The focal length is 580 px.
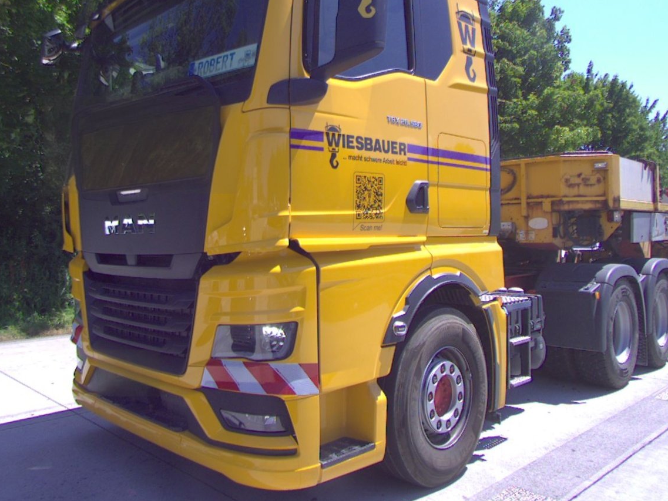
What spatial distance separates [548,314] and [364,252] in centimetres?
271

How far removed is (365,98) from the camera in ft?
10.2

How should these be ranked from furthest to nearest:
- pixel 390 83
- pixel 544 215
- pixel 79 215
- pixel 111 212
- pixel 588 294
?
pixel 544 215 > pixel 588 294 > pixel 79 215 > pixel 111 212 > pixel 390 83

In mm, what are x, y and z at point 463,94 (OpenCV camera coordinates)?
(813, -966, 3846)

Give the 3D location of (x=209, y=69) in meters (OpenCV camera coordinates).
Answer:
(-0.66, -0.93, 3.00)

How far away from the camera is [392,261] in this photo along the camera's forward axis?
3.26m

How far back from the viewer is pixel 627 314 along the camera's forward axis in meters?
6.43

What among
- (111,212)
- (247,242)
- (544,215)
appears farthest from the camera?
(544,215)

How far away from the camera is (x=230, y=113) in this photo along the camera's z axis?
2.82 meters

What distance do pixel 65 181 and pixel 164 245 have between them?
1618mm

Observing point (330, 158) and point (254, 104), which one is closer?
point (254, 104)

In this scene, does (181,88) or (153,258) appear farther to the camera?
(153,258)

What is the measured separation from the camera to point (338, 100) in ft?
9.77

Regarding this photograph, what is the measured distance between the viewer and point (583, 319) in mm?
5815

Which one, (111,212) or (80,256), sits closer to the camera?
(111,212)

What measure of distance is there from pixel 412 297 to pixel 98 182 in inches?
91.9

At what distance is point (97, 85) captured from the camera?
12.7 ft

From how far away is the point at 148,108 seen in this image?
327cm

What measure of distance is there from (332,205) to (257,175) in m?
0.46

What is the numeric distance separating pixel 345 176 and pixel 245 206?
586 millimetres

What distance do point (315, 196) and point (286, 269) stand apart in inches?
15.5

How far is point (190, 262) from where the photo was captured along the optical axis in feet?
9.78

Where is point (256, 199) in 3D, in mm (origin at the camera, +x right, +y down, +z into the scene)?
(-364, -231, 2709)
